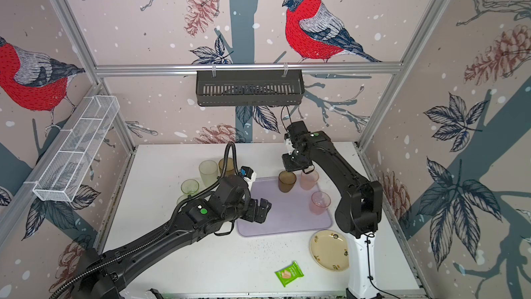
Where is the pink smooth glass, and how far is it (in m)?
(317, 206), 0.922 m
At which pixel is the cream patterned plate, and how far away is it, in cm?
(329, 249), 87.3 cm
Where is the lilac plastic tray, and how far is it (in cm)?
(292, 213), 99.6 cm
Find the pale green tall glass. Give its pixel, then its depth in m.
(211, 173), 0.980 m
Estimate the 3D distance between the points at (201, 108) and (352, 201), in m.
0.781
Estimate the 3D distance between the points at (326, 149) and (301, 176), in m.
0.349
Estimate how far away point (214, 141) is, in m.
1.258
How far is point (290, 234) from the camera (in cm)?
92.4
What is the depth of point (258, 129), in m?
1.203
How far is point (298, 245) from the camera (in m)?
0.897
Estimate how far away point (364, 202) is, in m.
0.637
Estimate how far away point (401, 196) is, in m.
0.979
